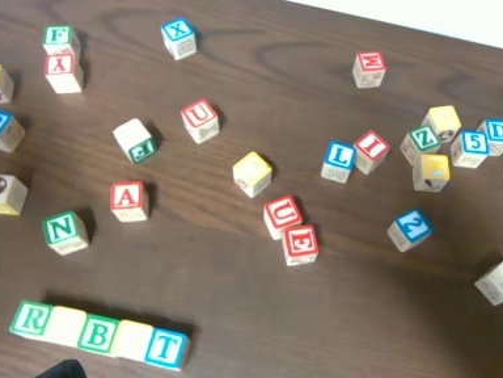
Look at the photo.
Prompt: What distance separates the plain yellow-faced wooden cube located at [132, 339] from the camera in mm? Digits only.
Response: 372

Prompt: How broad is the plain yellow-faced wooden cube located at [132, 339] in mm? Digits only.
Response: 31

